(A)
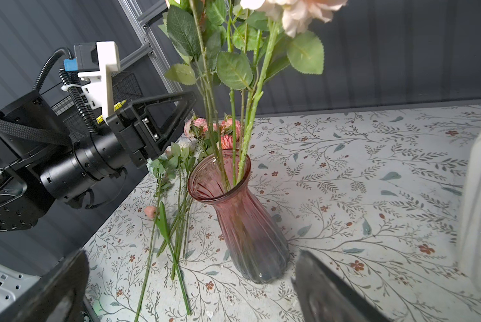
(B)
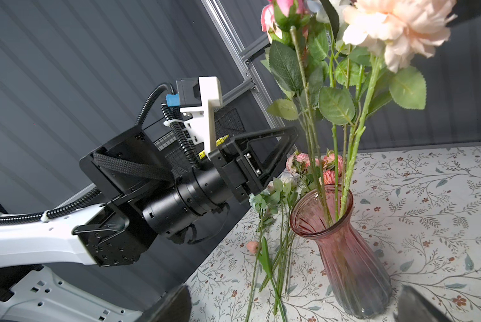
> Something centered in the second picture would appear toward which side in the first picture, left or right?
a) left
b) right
a
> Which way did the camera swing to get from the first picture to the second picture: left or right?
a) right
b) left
b
